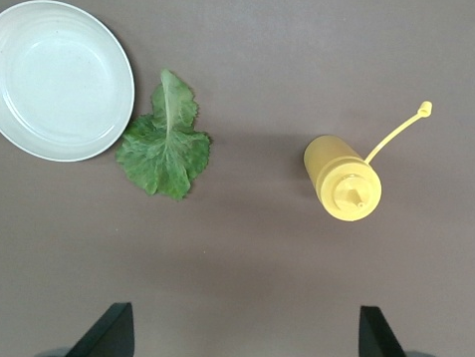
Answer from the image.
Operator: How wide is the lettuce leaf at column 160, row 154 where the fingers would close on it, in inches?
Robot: 4.4 inches
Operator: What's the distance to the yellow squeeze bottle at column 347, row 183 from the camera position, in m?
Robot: 0.376 meters
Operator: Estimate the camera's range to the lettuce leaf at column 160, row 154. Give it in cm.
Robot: 51.8 centimeters
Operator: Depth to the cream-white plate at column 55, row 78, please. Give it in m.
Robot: 0.500 meters
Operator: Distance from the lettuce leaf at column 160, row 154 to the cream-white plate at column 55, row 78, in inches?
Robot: 6.6 inches
